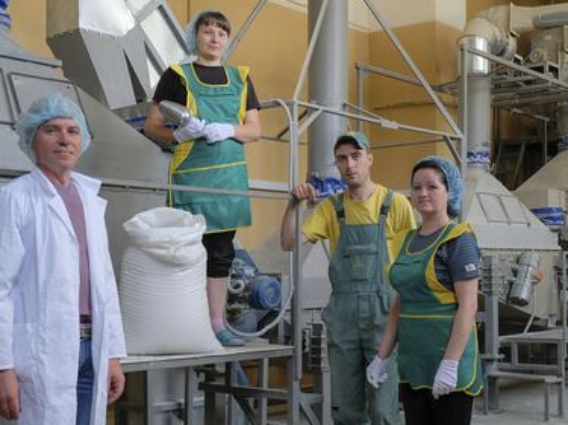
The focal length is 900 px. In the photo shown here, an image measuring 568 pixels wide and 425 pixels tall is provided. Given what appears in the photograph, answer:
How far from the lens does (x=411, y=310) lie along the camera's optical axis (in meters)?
3.35

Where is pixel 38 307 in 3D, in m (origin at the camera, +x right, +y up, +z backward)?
(-0.73, -0.28, -2.66)

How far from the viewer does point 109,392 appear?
2955 mm

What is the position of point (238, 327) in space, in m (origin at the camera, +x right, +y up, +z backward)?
(-0.25, -0.64, -4.92)

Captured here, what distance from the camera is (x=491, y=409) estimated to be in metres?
6.96

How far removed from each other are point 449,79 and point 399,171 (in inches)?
42.5

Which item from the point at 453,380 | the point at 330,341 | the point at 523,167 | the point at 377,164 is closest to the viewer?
the point at 453,380

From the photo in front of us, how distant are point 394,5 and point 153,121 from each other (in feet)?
19.8

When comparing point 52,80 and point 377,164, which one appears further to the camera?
point 377,164

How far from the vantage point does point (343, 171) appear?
3892 mm

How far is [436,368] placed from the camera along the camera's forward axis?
324 cm

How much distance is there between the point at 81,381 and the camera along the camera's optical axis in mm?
2840

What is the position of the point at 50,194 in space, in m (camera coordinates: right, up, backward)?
(-0.72, 0.05, -2.78)

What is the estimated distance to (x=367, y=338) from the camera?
380 centimetres

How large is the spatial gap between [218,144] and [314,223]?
0.56 metres

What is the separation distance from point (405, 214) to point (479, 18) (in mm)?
5510

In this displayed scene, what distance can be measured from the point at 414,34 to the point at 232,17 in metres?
2.23

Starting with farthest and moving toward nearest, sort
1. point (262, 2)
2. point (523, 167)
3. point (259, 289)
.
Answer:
point (523, 167), point (262, 2), point (259, 289)

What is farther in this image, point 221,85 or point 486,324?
point 486,324

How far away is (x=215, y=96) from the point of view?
4057 millimetres

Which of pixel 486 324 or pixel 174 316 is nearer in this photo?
pixel 174 316

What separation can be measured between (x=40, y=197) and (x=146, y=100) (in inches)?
103

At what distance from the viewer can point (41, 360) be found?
2.62 metres
